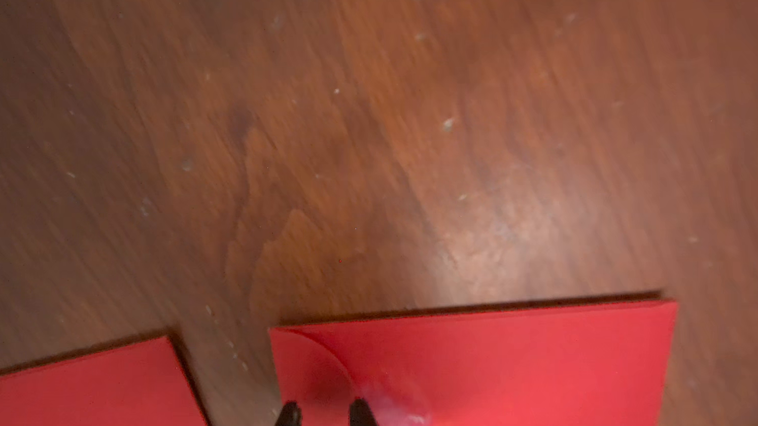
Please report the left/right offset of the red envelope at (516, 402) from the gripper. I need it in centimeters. right by 5.6
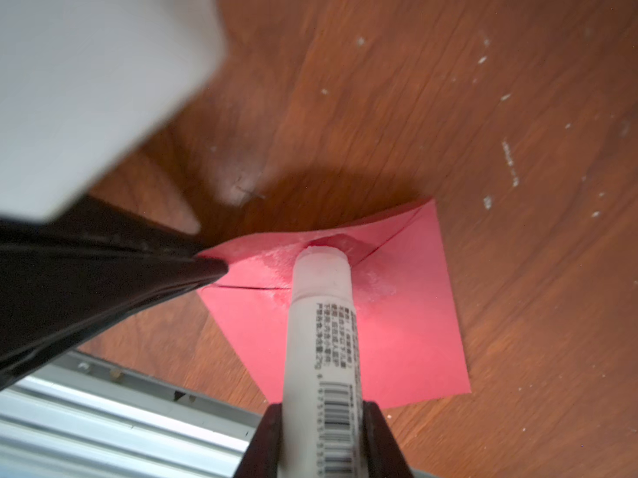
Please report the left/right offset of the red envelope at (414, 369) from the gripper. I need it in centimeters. right by 4.7
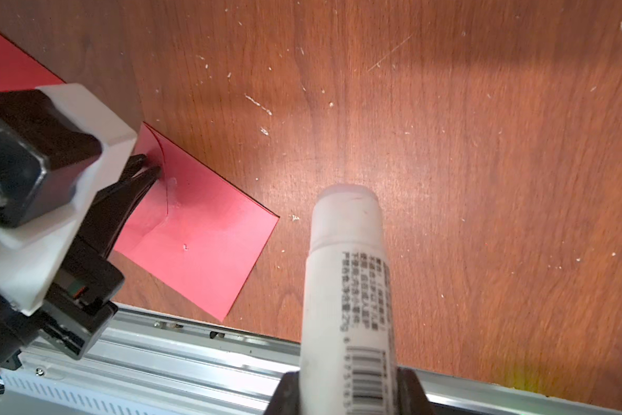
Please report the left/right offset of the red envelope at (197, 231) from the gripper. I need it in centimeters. left by 11.3
